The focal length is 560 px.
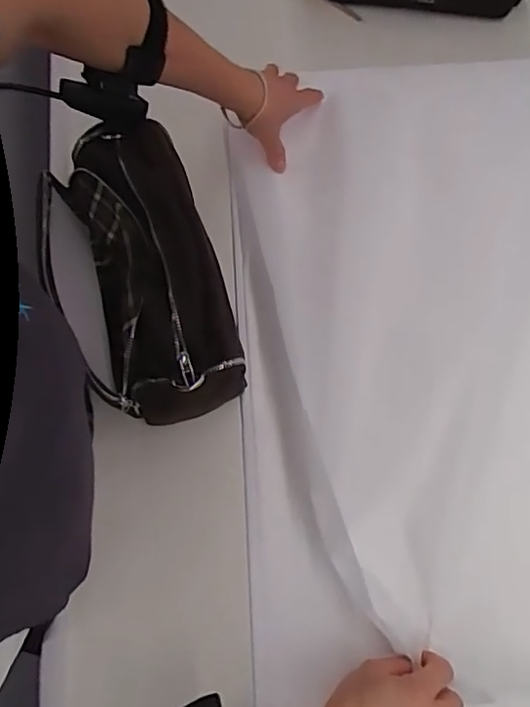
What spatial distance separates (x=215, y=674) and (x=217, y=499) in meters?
0.156

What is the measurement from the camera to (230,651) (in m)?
0.525

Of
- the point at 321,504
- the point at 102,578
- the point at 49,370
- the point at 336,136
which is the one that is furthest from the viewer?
the point at 336,136

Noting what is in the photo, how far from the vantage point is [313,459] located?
49.5 cm

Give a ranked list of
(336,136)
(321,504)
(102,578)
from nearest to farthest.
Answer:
(321,504), (102,578), (336,136)

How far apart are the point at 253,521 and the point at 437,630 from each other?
192mm

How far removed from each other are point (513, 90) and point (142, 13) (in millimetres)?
449

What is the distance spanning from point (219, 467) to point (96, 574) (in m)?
0.157

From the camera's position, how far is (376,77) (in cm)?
66.3

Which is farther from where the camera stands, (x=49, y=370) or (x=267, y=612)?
(x=267, y=612)

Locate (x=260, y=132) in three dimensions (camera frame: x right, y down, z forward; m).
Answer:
(-0.004, -0.225, 0.572)

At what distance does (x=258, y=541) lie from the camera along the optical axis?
546mm

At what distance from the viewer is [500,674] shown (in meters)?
0.487

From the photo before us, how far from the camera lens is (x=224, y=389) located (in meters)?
0.505

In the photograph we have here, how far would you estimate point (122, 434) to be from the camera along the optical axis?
22.48 inches

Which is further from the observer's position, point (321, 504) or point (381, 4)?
point (381, 4)

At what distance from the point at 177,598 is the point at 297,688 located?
5.38 inches

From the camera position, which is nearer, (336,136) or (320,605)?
(320,605)

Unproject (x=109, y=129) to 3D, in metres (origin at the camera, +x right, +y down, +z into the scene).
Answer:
(-0.137, -0.198, 0.494)

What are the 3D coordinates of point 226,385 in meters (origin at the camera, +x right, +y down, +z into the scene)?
(-0.034, 0.028, 0.497)

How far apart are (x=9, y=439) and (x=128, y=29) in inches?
12.06

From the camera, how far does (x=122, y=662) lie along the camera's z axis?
523mm

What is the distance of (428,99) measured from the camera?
0.650m
